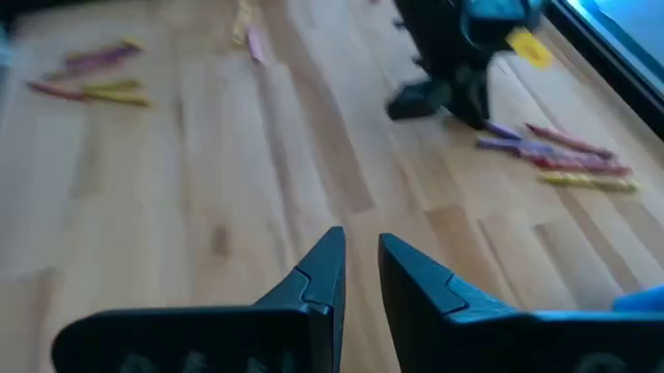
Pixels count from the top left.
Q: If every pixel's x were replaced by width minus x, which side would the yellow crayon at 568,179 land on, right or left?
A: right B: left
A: B
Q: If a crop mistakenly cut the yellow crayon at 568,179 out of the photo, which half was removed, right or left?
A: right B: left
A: A
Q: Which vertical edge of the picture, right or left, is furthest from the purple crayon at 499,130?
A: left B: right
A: A
